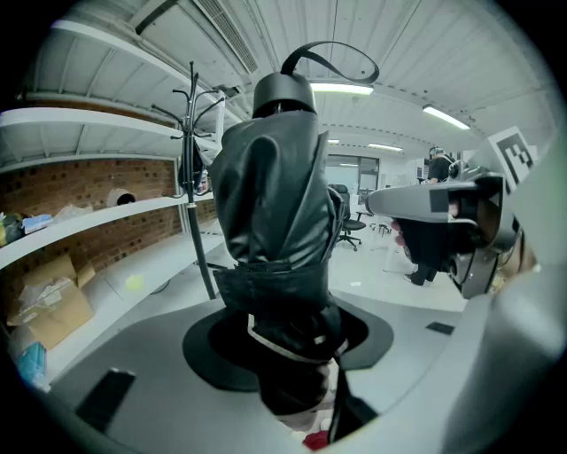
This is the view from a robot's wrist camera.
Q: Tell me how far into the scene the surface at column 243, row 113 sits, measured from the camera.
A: It's 1.99 meters away.
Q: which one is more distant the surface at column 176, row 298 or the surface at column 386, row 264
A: That would be the surface at column 386, row 264.
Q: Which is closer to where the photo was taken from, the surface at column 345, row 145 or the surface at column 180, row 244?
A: Closer: the surface at column 180, row 244
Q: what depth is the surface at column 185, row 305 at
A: Maybe 0.88 meters.
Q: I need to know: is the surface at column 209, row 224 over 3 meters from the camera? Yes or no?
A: No.
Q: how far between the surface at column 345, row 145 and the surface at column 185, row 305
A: It comes to 5.69 meters.
